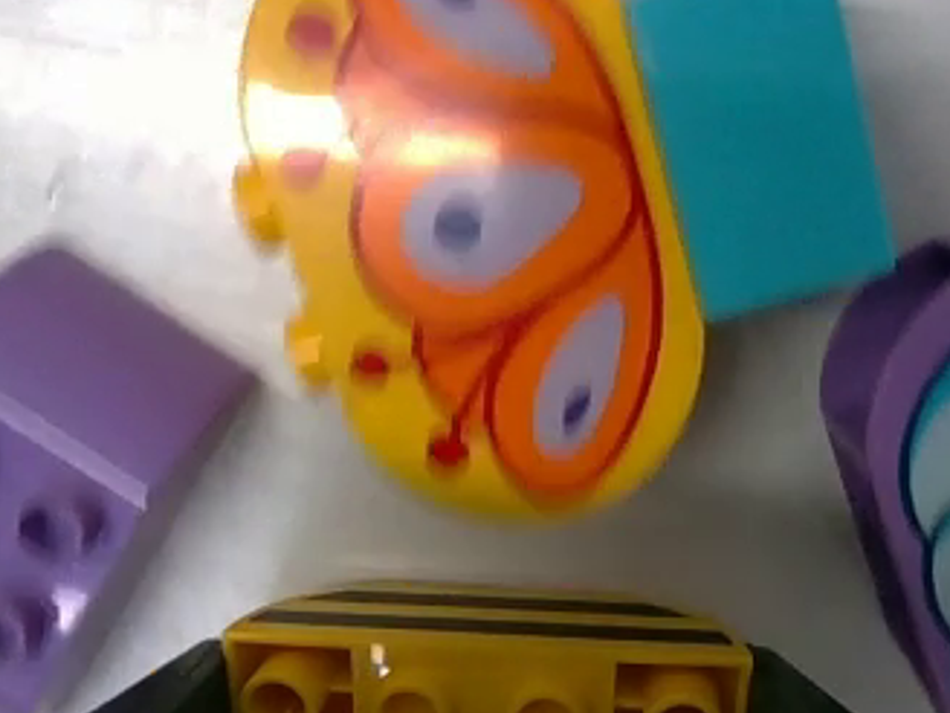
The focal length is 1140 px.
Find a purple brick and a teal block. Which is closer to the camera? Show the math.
Purple brick: at (56, 421), depth: about 13.4 cm
Teal block: at (745, 56), depth: about 10.5 cm
Compare the depths: 10.5 < 13.4
Answer: teal block
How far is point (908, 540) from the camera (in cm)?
11.7
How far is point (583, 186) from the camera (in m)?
0.109
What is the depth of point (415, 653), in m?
0.127
